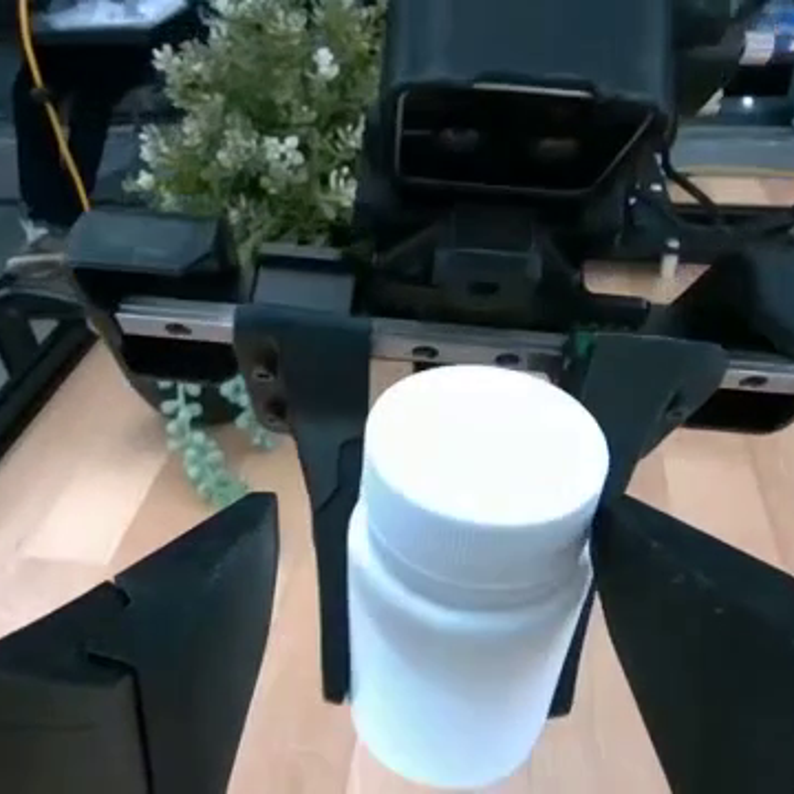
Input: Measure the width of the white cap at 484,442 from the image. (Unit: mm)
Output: 33 millimetres.
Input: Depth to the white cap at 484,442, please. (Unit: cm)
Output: 10.4 centimetres.
